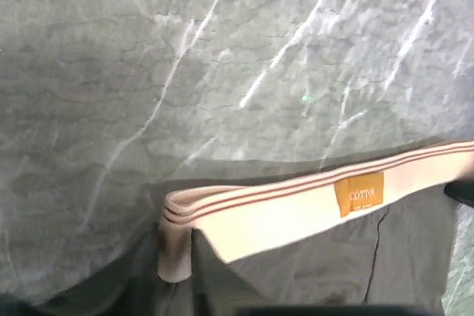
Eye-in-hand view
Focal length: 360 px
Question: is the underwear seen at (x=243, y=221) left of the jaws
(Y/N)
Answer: N

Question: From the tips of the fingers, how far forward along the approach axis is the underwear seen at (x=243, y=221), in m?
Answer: About 0.027 metres

